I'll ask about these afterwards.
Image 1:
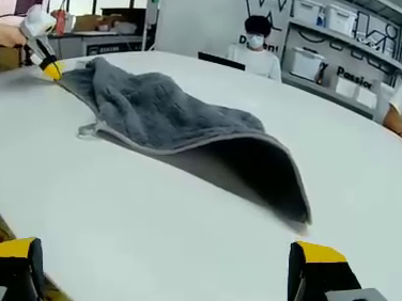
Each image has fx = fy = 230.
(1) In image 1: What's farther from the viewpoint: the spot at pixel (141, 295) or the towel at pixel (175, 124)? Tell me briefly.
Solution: The towel at pixel (175, 124).
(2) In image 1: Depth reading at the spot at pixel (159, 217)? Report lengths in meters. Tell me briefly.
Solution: The depth is 0.21 m.
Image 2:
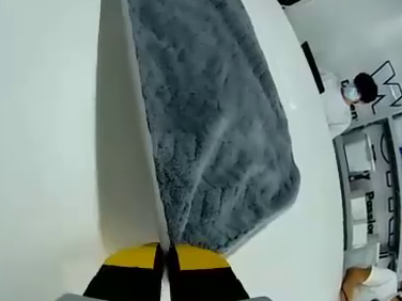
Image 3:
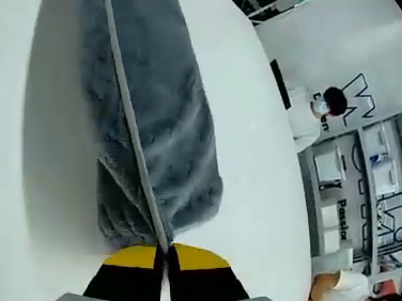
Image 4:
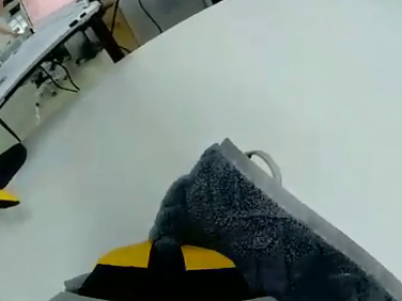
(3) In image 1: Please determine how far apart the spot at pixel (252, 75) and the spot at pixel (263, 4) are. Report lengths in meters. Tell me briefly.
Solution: Estimated: 1.81 m.
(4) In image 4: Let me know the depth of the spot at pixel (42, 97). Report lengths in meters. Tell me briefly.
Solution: I'd say 2.46 m.
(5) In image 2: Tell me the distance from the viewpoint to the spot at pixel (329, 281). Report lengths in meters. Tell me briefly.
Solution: The depth is 0.56 m.
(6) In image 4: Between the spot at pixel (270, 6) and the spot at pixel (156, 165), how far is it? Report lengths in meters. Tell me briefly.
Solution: Roughly 0.40 m.
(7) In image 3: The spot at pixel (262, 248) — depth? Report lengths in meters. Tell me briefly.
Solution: It's roughly 0.47 m from the lens.
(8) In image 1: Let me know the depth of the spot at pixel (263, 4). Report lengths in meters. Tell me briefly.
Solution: 2.20 m from the camera.
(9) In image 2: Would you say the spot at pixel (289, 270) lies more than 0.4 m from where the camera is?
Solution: No
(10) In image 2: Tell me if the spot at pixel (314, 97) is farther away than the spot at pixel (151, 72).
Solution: Yes
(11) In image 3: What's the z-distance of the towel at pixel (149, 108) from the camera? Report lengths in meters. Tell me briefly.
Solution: Looks like 0.26 m.
